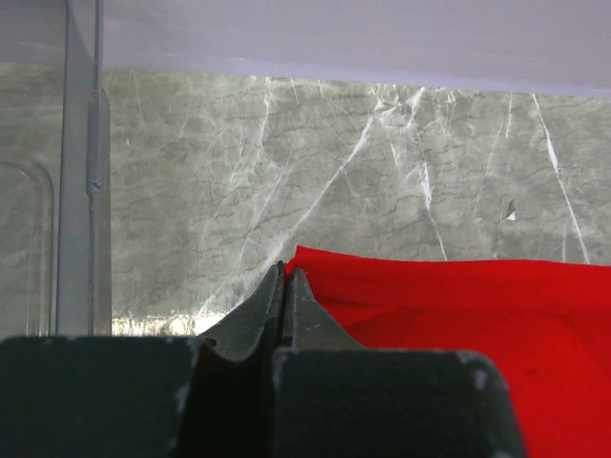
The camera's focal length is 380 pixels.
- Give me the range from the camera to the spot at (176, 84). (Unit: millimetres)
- 236 millimetres
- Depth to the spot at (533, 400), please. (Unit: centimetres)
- 21.2 centimetres
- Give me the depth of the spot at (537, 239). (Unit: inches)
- 9.6 inches
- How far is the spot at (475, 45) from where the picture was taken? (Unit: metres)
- 0.233 metres
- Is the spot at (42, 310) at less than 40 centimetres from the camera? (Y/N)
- Y
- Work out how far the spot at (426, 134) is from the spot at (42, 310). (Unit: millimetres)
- 253 millimetres
